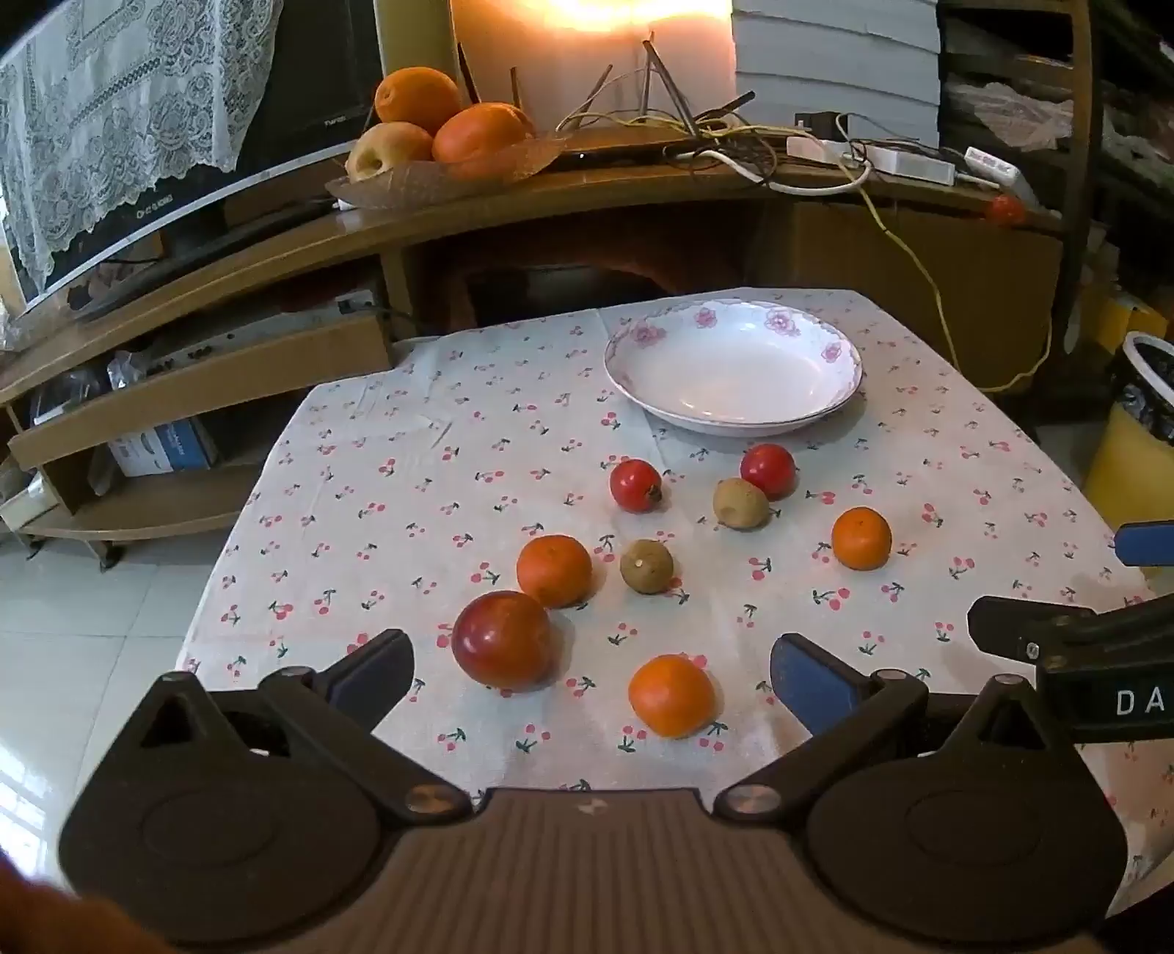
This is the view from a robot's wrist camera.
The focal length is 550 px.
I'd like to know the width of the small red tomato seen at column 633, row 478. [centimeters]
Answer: roughly 2.8 cm
